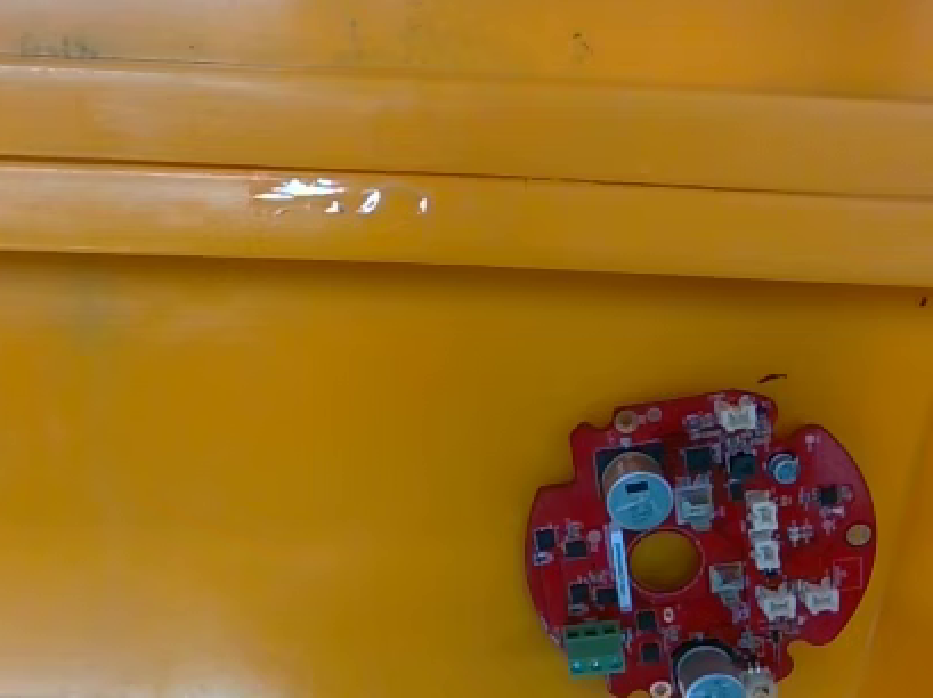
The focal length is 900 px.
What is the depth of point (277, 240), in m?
0.157
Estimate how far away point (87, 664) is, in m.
0.263
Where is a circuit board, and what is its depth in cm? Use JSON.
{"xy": [774, 544], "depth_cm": 23.2}
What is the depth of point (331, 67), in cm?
20.6
